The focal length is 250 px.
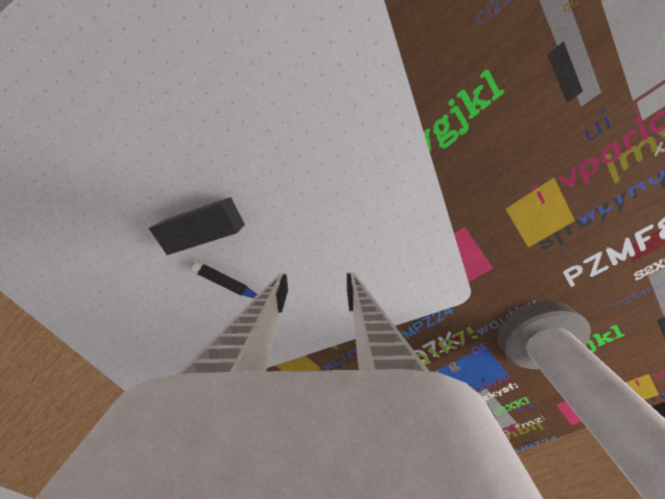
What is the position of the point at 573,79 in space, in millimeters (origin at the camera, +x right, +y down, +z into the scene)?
(187, -132, 197)

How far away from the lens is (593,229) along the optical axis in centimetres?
25.0

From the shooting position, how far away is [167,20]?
0.619ft

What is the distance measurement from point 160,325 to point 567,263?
1.560 ft

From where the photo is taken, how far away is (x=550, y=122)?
0.211m

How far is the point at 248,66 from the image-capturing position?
0.200 metres

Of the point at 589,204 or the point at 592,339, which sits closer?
the point at 589,204

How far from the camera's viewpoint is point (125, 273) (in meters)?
0.290

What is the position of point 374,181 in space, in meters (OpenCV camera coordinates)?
(0.039, -0.063, 0.236)

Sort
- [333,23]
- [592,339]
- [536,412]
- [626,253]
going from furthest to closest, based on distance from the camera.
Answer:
[536,412] > [592,339] > [626,253] > [333,23]

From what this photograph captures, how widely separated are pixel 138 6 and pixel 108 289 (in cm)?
28.0

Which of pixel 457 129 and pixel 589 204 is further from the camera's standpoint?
pixel 589 204

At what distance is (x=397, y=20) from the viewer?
0.607 ft

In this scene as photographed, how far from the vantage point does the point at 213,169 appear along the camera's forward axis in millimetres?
236

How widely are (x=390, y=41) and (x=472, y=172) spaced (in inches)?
4.95

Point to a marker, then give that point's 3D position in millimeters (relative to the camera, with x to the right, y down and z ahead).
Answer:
(221, 280), at (-120, 33, 275)

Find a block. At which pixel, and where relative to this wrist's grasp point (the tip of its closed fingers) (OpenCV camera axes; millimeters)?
[197, 227], offset (-115, -42, 71)

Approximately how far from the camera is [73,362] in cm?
170.3

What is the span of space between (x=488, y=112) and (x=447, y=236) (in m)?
0.111
